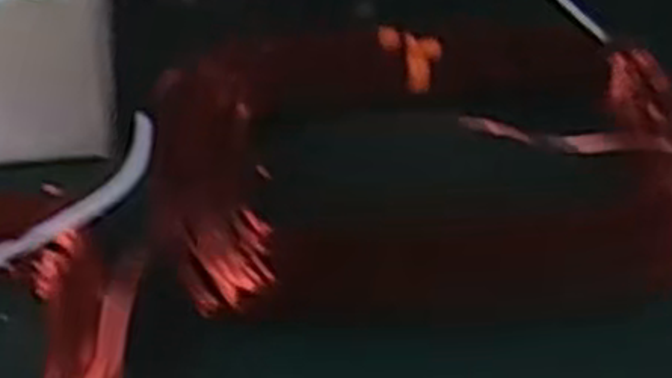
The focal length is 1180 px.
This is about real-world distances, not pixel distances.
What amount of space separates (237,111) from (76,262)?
3.16 inches

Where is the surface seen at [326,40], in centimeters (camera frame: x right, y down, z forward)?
(-0.3, -5.6, 44.3)

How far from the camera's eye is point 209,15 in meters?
0.454

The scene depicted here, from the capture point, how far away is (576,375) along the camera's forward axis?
40.7 cm

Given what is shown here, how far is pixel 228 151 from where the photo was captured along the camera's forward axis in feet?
1.325

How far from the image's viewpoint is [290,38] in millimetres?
443

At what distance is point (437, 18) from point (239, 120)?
0.097 m

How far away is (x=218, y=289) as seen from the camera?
1.238 feet

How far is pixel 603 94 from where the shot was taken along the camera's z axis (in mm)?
411

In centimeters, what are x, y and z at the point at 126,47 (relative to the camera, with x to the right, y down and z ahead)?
(-7.9, -5.3, 43.8)

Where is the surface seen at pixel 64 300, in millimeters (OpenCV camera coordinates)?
(-84, 34, 361)

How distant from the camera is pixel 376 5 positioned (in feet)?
1.515

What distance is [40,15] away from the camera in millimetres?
349

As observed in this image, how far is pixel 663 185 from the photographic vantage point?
39.4cm

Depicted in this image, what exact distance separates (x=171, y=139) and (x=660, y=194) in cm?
16.4

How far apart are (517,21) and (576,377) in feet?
0.440

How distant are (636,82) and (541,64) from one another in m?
0.034
